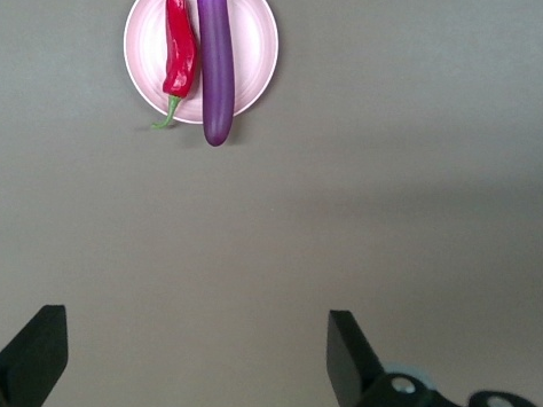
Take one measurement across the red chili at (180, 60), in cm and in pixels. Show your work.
Actual size ~ 3.6 cm
Edge pixels: (168, 59), (196, 62)
Apparent size = sqrt((196 - 168)**2 + (62 - 59)**2) = 28 px
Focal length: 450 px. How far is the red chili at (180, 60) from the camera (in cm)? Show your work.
Depth = focal length * actual size / apparent size = 450 * 3.6 / 28 = 57.9 cm
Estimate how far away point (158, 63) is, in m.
0.59
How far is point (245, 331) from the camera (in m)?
0.65
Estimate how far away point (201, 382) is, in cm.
66.4
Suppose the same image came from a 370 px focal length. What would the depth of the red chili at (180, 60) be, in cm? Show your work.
Depth = focal length * actual size / apparent size = 370 * 3.6 / 28 = 47.6 cm
